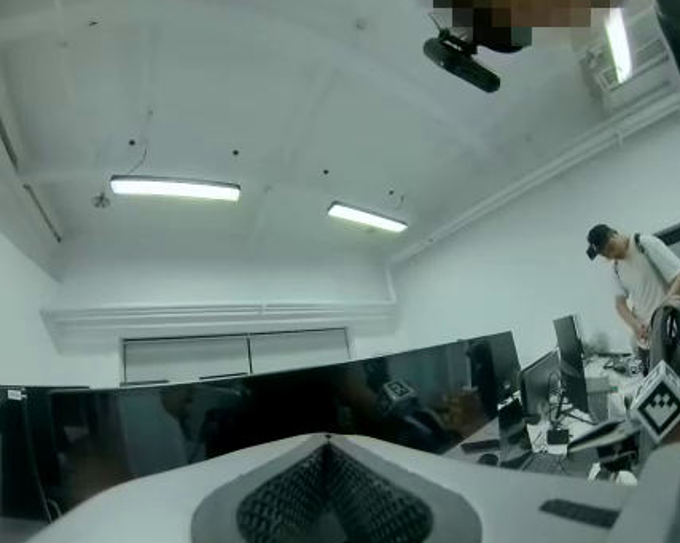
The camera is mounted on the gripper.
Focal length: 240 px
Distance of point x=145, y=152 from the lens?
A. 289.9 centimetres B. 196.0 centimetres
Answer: B
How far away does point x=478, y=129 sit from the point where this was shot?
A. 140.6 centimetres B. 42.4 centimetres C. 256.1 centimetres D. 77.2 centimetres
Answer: C
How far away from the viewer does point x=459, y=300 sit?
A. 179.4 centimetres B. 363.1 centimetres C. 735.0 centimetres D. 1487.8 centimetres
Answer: B
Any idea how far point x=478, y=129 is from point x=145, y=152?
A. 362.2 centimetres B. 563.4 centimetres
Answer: A
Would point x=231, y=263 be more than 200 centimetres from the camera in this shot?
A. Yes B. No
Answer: A
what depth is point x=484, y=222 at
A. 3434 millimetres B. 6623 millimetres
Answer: A
